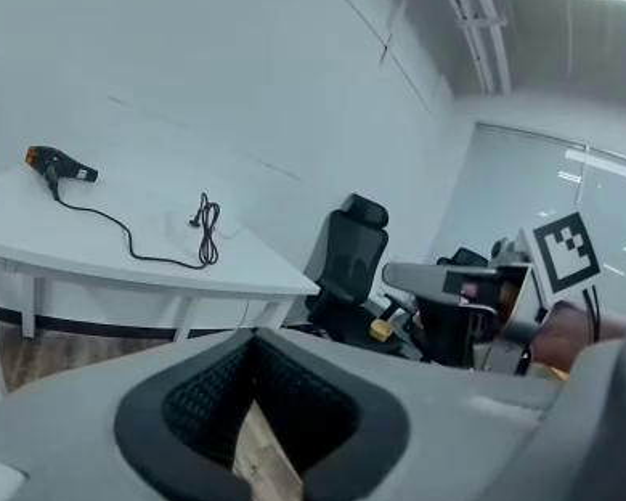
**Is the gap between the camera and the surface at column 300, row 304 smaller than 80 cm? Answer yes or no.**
No.

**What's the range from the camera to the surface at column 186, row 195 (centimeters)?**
90 cm.

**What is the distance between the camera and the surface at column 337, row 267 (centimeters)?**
164 cm.

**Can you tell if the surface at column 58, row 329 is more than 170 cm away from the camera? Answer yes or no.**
No.

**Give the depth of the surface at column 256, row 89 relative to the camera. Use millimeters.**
898 mm.

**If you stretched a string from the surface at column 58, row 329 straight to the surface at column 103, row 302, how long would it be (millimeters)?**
268 mm.

